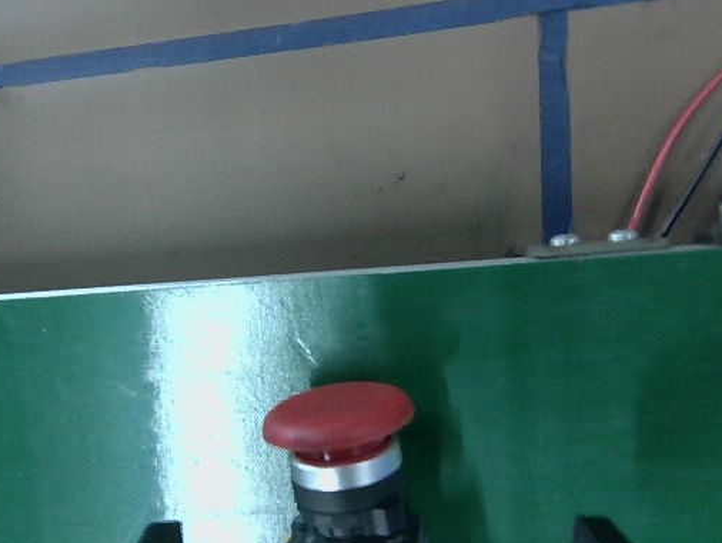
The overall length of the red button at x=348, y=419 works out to 4.0 cm.
